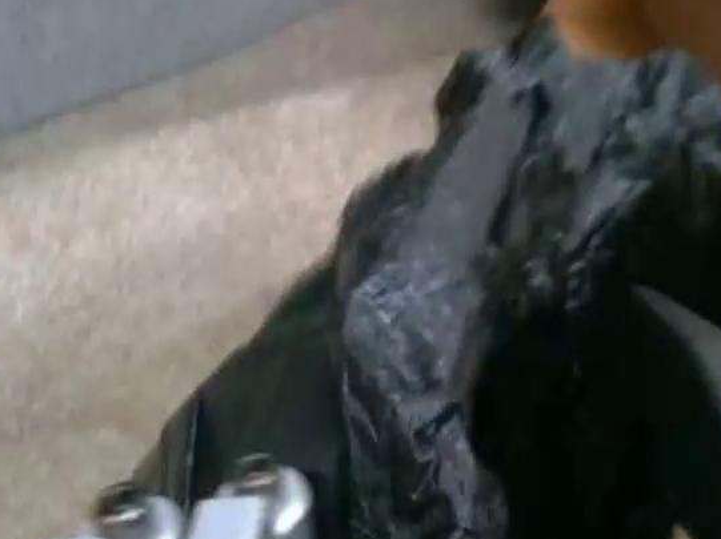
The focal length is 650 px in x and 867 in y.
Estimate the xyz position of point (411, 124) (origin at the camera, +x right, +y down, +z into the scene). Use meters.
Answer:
(0.051, -0.105, 0.647)

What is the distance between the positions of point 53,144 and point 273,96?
17.9 centimetres

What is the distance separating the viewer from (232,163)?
1.697 feet

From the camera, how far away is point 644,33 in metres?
0.863

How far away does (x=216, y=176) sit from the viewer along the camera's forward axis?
0.504 metres

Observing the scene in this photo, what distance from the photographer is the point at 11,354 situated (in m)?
0.377

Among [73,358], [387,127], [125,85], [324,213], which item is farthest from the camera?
[387,127]

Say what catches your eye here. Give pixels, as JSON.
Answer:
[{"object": "crumpled bag", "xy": [416, 379]}]

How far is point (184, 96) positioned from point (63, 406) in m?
0.219

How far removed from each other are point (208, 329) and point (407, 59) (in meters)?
0.358

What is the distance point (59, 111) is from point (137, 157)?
6.0 centimetres

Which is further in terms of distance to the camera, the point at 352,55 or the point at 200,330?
the point at 352,55

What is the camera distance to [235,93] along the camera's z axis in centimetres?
55.4

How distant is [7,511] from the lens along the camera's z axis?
33.7 centimetres

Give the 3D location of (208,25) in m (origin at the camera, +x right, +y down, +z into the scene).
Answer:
(-0.106, -0.129, 0.497)

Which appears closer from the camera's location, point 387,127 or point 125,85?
point 125,85

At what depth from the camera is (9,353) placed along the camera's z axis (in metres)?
0.376

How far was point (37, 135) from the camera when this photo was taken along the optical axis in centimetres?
44.9
